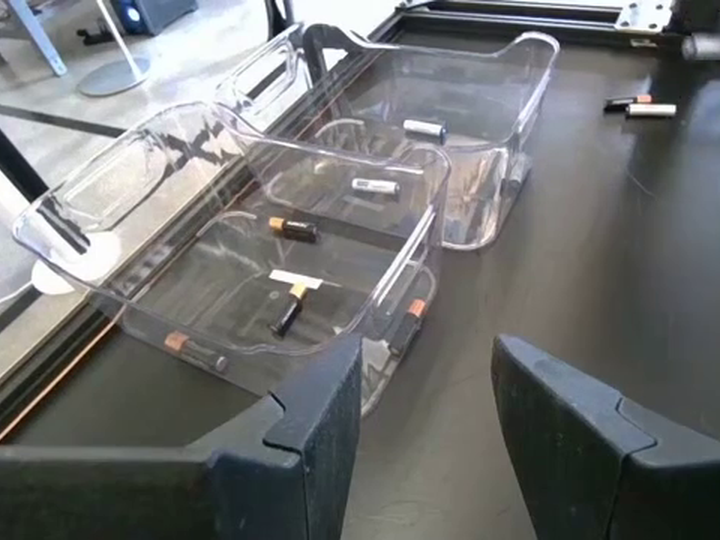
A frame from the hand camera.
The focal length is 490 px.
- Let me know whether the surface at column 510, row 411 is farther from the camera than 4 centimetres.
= Yep
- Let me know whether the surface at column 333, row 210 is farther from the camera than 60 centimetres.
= Nope
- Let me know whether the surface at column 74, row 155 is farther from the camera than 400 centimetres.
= Nope
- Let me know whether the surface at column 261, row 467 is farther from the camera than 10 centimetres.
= Nope
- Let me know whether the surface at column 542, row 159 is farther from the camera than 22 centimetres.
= Yep
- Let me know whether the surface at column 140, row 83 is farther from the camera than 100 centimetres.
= Yep
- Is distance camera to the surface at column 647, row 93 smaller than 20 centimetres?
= Nope
